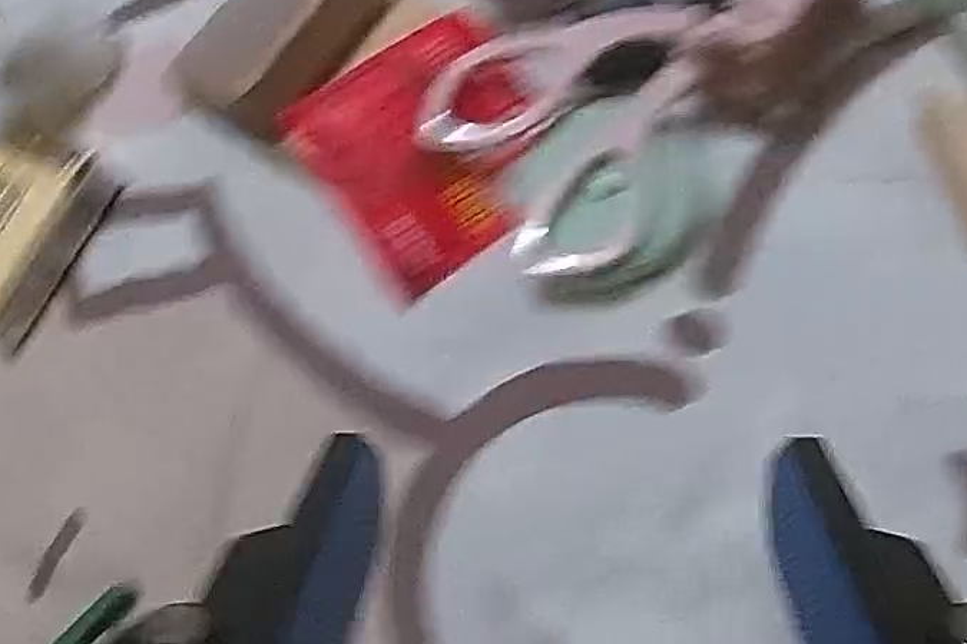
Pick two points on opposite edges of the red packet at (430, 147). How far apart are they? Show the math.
Actual span ≈ 6.1 cm
Edge pixels: (365, 57), (497, 239)
Span in the image = sqrt((497 - 365)^2 + (239 - 57)^2) = 225 px
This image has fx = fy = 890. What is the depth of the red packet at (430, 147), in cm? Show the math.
Distance from the camera = focal length * actual span / span in the image = 890 * 6.1 / 225 = 24.1 cm
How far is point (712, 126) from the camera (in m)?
0.238
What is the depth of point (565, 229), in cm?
21.8
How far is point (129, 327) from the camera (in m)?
0.250
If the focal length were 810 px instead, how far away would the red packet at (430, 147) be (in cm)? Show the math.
Distance from the camera = focal length * actual span / span in the image = 810 * 6.1 / 225 = 22.0 cm
